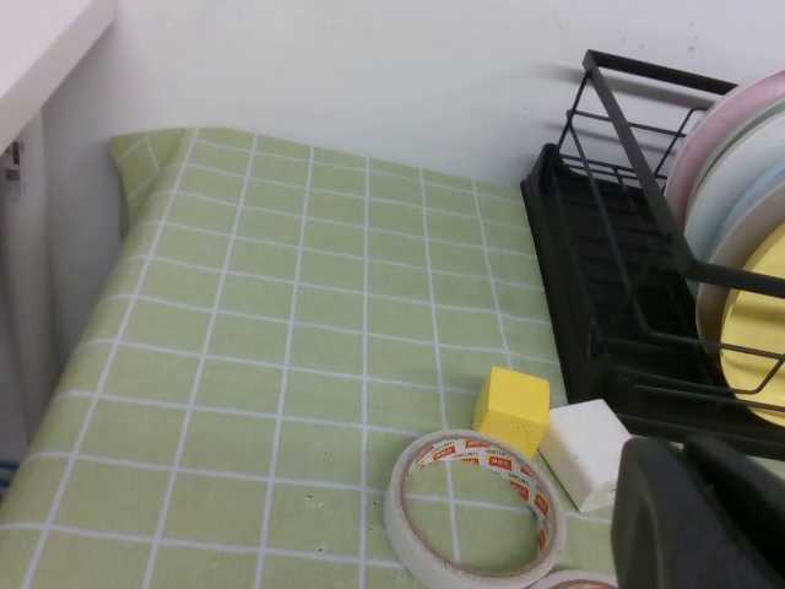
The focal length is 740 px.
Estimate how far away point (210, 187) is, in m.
0.58
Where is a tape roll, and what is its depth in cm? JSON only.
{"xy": [476, 503], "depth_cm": 40.5}
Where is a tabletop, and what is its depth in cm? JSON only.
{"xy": [270, 331], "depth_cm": 46.9}
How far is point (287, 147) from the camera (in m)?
0.66
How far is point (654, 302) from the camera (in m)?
0.57
